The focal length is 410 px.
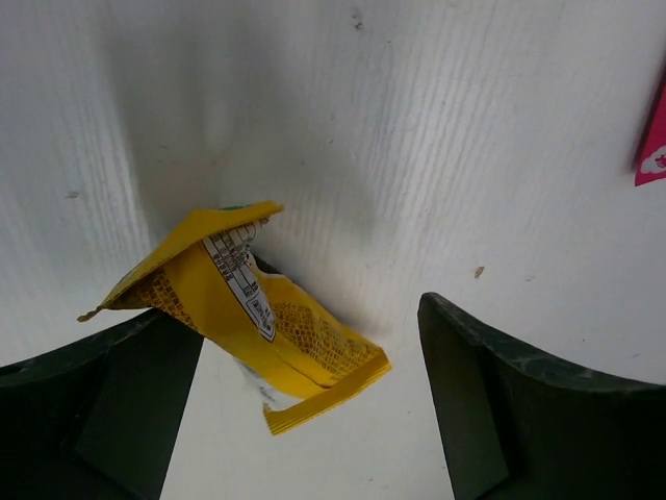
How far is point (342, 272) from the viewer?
0.17 meters

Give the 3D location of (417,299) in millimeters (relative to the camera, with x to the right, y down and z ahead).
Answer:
(43, 21, 189)

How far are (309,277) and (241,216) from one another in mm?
55

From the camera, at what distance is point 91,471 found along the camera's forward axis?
79mm

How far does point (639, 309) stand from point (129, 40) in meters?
0.27

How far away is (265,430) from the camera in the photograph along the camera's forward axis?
22.7cm

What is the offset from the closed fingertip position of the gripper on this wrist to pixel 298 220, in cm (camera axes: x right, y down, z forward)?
(-0.5, -2.9, 0.3)

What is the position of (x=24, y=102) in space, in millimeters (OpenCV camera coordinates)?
(-85, -43, 114)

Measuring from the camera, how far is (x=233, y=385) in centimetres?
20.0

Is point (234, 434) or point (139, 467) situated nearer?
point (139, 467)

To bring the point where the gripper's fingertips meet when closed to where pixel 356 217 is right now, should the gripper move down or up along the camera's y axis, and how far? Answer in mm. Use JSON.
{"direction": "up", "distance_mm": 31}

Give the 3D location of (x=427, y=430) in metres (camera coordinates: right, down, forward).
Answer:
(0.065, 0.113, 0.259)

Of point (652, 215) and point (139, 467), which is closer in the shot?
point (139, 467)

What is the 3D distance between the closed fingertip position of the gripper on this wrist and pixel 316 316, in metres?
0.01

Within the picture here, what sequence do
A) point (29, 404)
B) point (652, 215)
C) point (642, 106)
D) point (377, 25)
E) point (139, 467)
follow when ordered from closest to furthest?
point (29, 404) → point (139, 467) → point (377, 25) → point (642, 106) → point (652, 215)

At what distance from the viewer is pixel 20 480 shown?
0.07 metres

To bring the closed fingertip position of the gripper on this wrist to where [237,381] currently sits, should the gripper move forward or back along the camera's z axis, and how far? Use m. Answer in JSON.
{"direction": "forward", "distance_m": 0.049}

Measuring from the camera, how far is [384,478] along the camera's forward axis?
11.30 inches

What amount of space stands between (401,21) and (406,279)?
3.97 inches

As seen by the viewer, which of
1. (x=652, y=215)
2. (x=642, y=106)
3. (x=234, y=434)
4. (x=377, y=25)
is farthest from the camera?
(x=234, y=434)

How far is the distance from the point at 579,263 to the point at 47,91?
222 millimetres

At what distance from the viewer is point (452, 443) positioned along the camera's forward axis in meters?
0.11

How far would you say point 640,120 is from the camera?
154 millimetres

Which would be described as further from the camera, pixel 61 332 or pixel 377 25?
pixel 61 332

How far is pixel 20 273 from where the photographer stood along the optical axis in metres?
0.14

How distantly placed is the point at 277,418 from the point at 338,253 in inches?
2.89

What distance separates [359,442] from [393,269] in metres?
0.14
